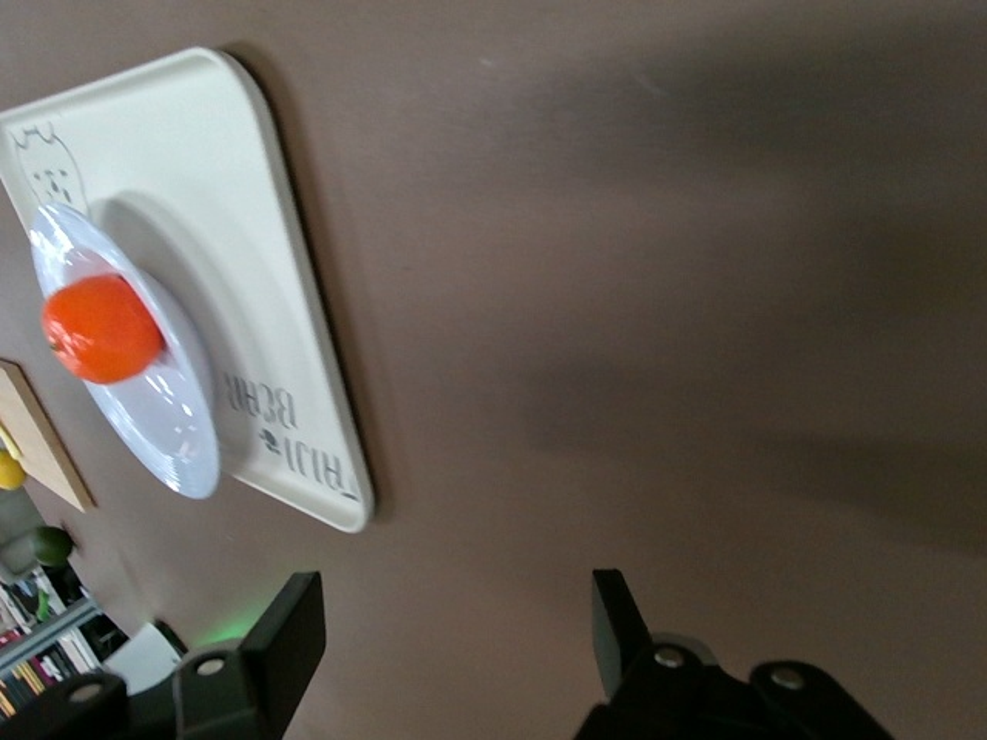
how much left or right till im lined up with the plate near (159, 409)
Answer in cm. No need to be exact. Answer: left: 27
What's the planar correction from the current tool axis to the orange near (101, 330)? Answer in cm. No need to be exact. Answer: left: 25 / up: 6
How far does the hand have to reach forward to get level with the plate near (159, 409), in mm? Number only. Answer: 332
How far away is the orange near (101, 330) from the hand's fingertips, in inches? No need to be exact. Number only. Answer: 14
